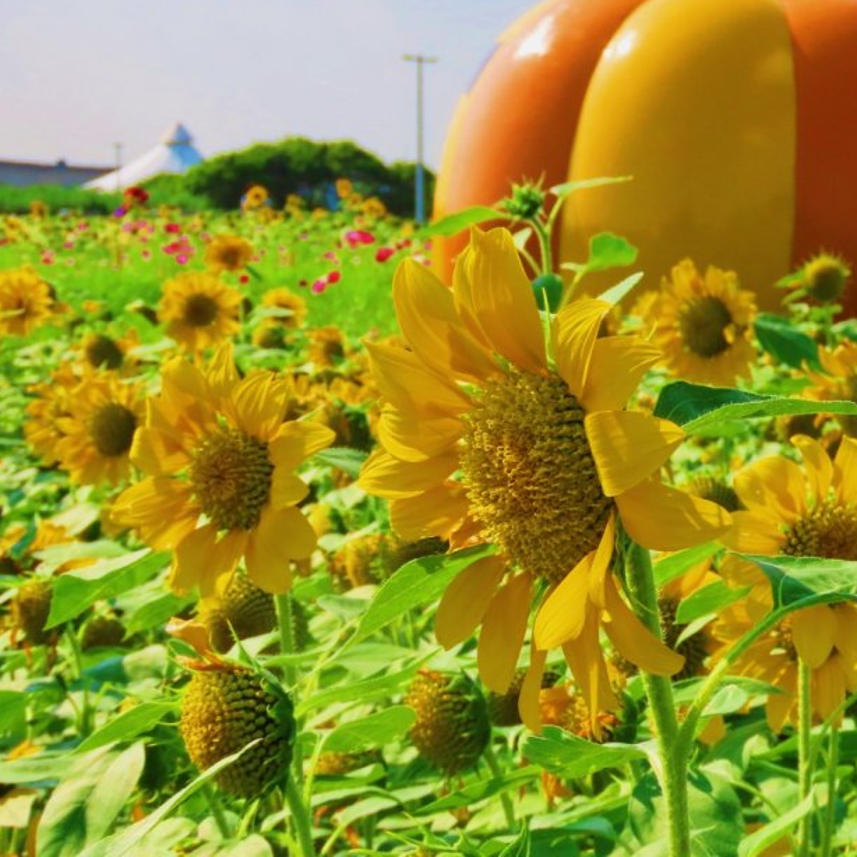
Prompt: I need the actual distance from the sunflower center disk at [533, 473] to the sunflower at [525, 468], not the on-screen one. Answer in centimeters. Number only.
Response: 0.4

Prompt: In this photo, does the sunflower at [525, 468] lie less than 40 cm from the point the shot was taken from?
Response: no

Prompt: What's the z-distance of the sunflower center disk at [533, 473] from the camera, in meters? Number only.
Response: 0.805

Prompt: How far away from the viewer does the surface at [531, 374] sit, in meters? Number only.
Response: 0.820

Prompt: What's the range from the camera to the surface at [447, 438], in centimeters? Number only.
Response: 83.0

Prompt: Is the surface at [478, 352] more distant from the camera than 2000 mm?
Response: no

